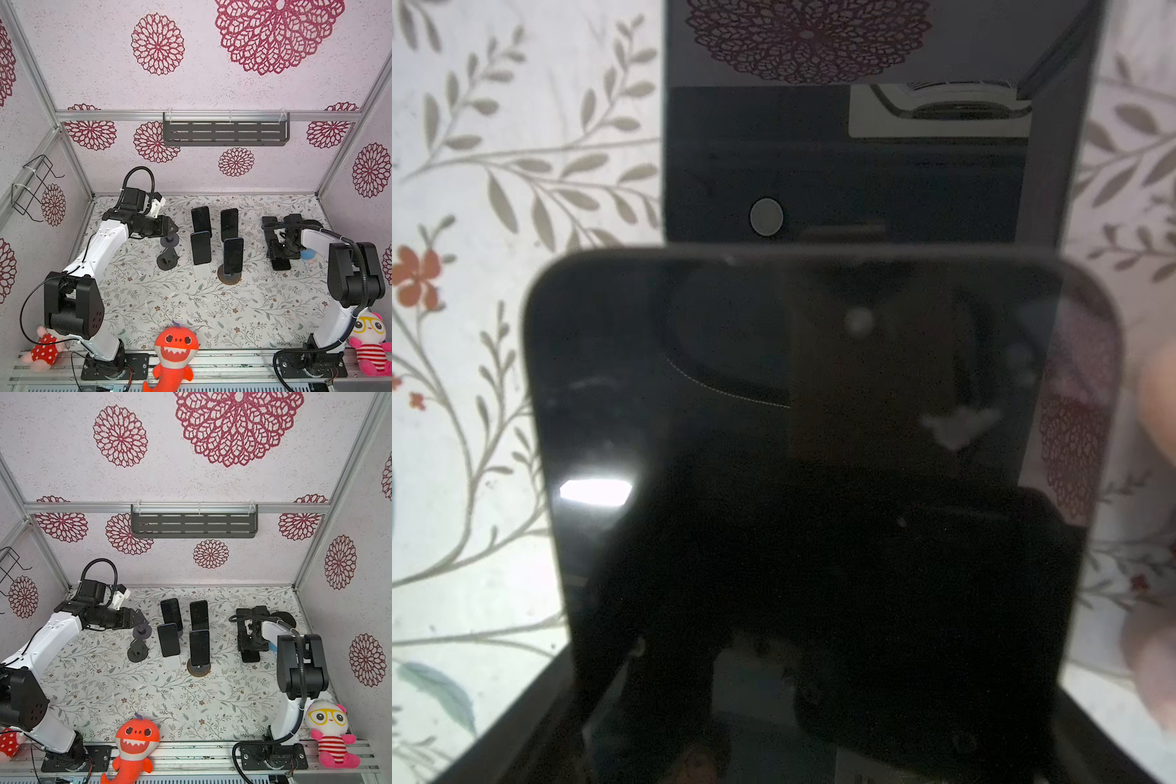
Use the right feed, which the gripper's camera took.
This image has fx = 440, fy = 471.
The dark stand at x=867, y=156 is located 9.0 cm from the end effector's fingertips.
